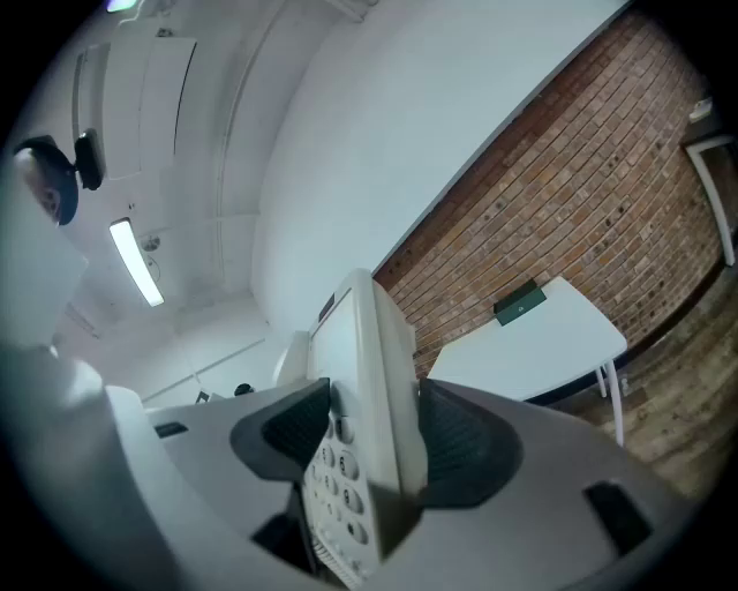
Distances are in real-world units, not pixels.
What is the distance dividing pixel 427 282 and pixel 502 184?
0.68 m

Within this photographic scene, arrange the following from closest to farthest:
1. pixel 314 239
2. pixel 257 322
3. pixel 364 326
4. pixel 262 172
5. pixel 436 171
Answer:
pixel 364 326 < pixel 436 171 < pixel 314 239 < pixel 262 172 < pixel 257 322

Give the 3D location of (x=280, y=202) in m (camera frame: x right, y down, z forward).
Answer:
(-0.881, -0.907, 1.454)

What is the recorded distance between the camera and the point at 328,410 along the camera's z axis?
96 millimetres

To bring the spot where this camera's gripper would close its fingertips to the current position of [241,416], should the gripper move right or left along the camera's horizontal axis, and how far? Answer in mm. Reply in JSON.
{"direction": "left", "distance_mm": 38}

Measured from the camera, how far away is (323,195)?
112.0 cm

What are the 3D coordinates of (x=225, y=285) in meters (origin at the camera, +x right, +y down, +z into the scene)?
(-2.370, -0.178, 2.336)

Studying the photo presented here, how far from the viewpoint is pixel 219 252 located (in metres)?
1.85

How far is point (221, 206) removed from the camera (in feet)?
4.77

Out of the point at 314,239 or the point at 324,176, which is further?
the point at 314,239

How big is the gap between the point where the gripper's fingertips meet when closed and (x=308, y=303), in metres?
1.68

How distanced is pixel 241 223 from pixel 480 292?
255.6 centimetres

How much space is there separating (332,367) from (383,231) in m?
0.95

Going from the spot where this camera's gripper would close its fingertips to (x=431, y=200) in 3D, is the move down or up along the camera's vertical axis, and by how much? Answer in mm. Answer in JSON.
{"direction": "up", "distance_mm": 513}

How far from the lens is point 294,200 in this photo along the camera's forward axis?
1.32 m

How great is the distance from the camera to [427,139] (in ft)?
2.10

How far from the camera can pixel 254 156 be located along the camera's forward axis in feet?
4.20

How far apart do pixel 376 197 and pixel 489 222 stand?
0.61 meters

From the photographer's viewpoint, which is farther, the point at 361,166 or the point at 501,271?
the point at 361,166

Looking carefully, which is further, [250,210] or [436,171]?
[250,210]

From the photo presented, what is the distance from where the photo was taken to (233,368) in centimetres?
217.7

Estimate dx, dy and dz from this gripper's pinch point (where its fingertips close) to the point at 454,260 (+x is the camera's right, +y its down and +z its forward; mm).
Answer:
(467, -256, 805)

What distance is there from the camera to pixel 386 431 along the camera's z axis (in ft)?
0.21

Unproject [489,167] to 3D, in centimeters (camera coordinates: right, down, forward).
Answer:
(57.0, -62.7, 64.3)

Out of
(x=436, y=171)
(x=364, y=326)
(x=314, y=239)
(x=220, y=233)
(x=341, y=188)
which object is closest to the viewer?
(x=364, y=326)

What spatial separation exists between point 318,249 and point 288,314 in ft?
3.70

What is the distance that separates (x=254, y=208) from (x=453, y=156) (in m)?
2.17
